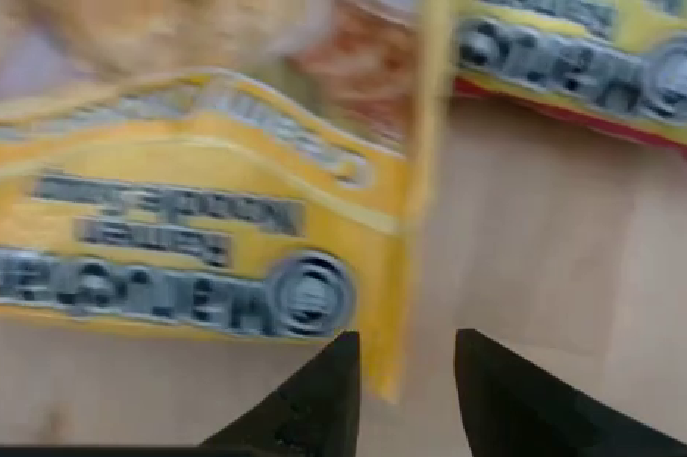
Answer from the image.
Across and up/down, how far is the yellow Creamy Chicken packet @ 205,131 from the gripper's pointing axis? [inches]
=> 1.9 to the left, 1.8 up
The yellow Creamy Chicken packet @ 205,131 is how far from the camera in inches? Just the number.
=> 4.5
